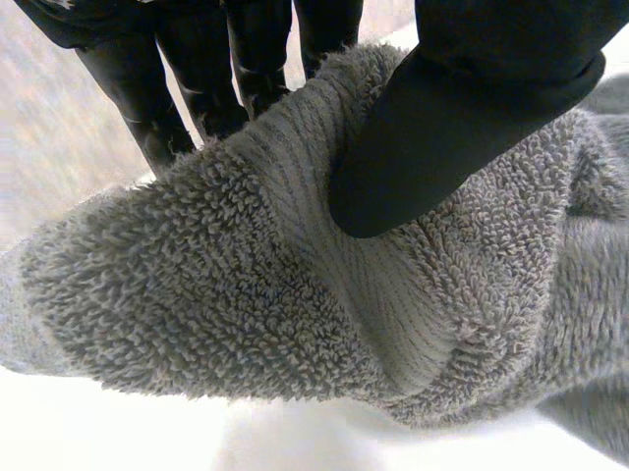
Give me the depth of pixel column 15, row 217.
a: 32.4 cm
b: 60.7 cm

b

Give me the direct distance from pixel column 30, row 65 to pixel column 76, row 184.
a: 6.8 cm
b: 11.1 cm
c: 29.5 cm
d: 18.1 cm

d

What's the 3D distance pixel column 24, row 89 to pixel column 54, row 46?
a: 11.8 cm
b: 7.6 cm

b

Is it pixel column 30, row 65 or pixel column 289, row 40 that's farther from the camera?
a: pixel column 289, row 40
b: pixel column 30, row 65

a

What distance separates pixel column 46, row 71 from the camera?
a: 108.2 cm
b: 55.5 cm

b

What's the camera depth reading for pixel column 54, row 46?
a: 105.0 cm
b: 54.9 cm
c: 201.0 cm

b

